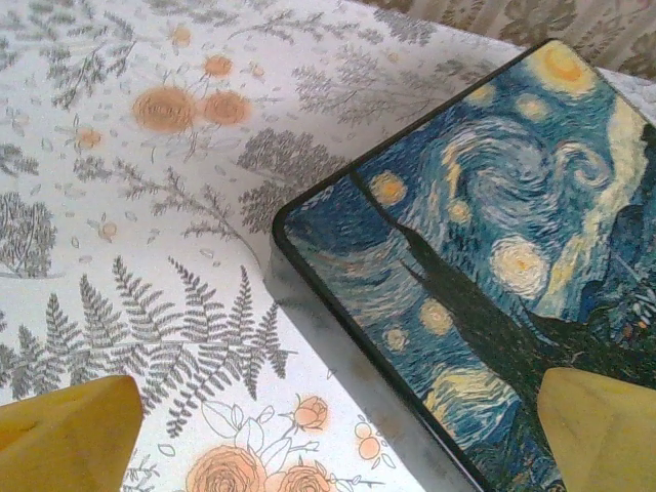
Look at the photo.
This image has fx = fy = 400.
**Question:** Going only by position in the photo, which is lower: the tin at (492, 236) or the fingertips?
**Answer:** the fingertips

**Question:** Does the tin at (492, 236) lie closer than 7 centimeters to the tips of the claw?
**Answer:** no

